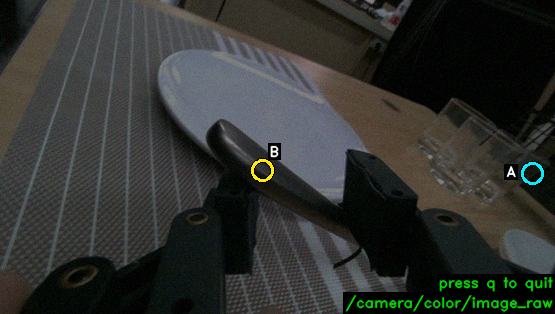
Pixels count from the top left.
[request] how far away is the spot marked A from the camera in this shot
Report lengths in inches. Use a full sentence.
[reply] The range from the camera to the spot marked A is 14.5 inches.
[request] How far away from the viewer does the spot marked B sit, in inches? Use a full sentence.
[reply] Looking through the camera, the spot marked B is about 3.3 inches away.
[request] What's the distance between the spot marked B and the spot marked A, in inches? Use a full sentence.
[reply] Taking depth into account, the spot marked B and the spot marked A are 17.4 inches apart.
